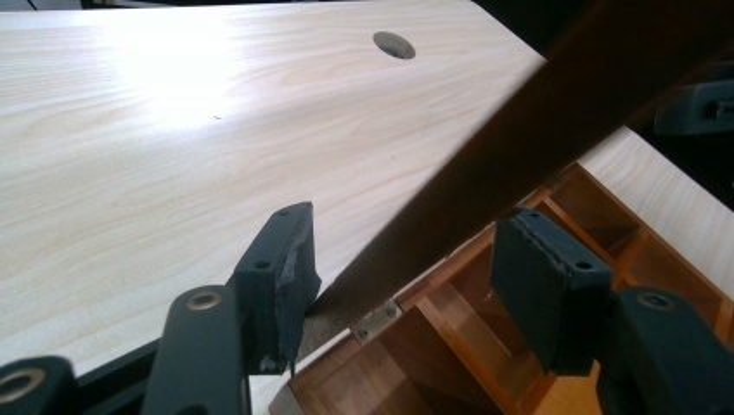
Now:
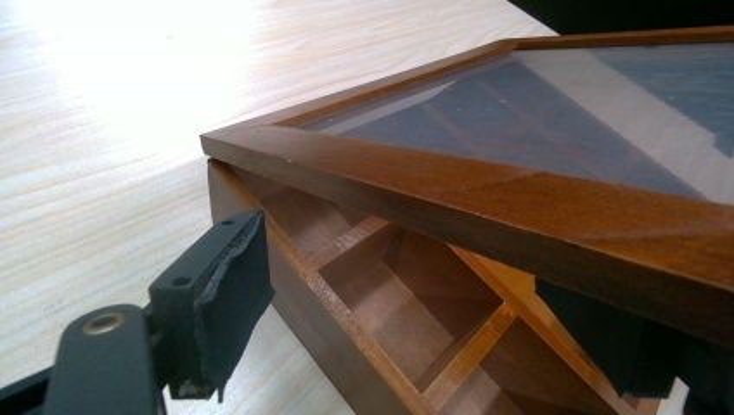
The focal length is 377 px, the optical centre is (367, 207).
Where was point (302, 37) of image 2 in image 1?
[356, 117]
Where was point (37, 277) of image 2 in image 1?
out of view
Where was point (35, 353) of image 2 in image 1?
out of view
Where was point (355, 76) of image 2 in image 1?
[413, 171]
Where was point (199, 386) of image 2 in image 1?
on the gripper
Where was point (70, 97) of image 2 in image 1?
[102, 204]
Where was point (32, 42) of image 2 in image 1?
[64, 126]
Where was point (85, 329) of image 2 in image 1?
on the gripper
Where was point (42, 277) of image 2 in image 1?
out of view
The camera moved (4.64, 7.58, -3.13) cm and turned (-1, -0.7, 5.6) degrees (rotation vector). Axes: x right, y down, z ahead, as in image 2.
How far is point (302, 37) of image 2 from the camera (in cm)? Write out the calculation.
Same point in image 1: (356, 117)
Lens distortion: small
Corrected for the turn = (356, 117) rotated by (1, 0.7, -5.6) degrees = (351, 111)
Shift in y = 111 - 37 = 74 px
Pixels from centre = 111 - 207 = -96 px
Depth = (focal length * move down - pixels from centre * move ahead) / shift = (377 * 7.58 - (-96) * (-3.13)) / 74 = (2857.66 - 300.48) / 74 = 2557.18 / 74 = 34.6 cm
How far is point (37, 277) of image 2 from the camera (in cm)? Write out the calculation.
Same point in image 1: out of view, so can't triangulate
Estimated depth ~ 16.4 cm
